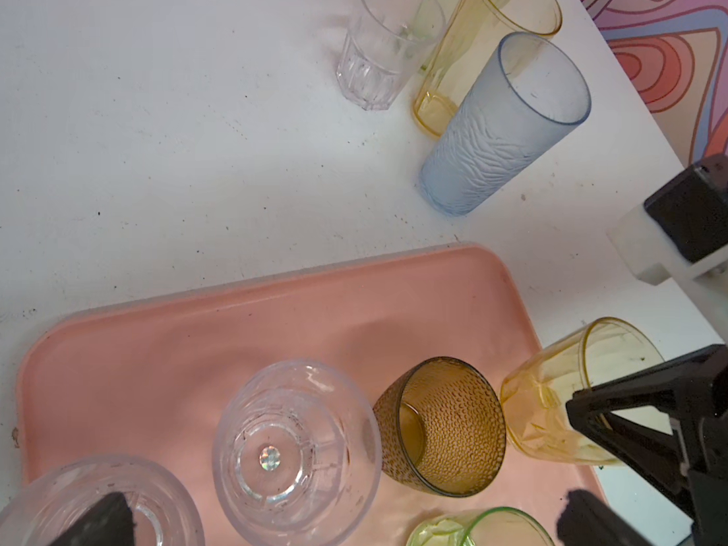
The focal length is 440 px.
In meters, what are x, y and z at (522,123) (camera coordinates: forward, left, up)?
(0.321, -0.112, 0.100)

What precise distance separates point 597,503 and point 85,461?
0.191 metres

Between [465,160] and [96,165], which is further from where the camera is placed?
[465,160]

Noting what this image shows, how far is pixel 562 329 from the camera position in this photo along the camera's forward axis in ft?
1.429

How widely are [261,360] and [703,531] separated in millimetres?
247

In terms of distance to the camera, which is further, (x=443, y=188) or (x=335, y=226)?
(x=443, y=188)

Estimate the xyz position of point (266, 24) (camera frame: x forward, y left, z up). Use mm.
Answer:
(442, 100, 235)

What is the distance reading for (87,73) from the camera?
13.71 inches

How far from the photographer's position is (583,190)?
1.735 feet

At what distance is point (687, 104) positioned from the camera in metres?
0.671

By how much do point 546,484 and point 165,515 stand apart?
0.957ft

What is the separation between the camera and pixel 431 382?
30.0 centimetres

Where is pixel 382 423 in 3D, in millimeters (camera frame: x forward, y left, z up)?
(271, -10, -85)

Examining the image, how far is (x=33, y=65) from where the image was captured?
33.3 centimetres

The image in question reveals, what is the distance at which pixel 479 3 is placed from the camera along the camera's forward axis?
1.149ft

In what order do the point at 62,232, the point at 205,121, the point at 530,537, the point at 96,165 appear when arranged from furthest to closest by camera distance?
the point at 205,121 → the point at 96,165 → the point at 62,232 → the point at 530,537

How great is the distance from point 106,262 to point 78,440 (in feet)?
0.360

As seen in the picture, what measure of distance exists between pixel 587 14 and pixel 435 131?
438 millimetres

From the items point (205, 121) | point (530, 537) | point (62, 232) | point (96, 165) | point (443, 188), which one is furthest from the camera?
point (443, 188)

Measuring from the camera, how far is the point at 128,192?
1.065 ft

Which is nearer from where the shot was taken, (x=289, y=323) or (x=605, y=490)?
(x=289, y=323)

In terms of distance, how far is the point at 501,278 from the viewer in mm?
424

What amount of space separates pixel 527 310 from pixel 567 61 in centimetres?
20.2
